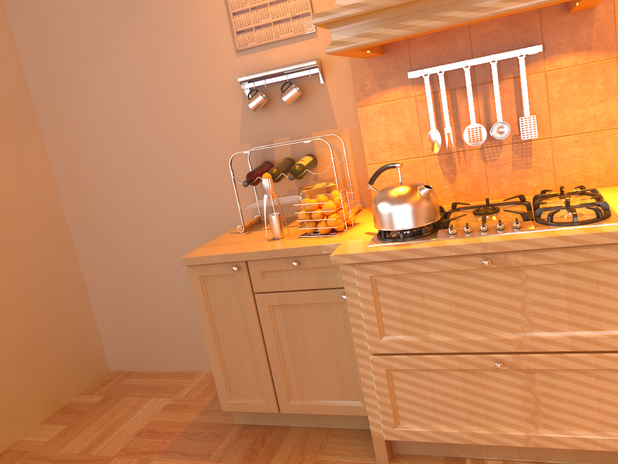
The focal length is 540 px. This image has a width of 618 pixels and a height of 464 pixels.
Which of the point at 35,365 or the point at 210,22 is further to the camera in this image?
the point at 35,365

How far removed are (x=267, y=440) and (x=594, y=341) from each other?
1426 mm

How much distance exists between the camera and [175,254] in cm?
306

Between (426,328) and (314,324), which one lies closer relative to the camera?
(426,328)

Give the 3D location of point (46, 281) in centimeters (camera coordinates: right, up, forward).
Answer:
(-151, -29, 308)

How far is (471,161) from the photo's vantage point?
2233mm

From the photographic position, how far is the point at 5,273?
284 cm

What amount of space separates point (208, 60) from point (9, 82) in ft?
3.96

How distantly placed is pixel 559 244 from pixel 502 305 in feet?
0.89

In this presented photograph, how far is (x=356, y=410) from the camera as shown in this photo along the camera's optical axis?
2.22 meters

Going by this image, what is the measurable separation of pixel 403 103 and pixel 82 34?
1.81m

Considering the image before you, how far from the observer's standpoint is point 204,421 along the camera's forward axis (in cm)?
265

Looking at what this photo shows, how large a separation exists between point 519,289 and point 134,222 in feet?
7.19

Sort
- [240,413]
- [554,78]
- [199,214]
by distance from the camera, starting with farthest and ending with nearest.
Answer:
[199,214], [240,413], [554,78]

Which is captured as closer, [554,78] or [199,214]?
[554,78]

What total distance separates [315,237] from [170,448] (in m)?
1.22

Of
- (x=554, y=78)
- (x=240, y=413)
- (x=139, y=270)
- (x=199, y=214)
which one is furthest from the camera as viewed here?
(x=139, y=270)

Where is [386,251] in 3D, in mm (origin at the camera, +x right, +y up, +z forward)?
(262, -66, 1807)

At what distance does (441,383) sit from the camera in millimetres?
1899

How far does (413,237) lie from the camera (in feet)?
6.07

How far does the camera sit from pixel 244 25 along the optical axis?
8.39 ft

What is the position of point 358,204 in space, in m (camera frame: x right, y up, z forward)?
(0.23, 0.13, 2.54)

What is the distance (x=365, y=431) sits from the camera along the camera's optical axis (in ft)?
7.62
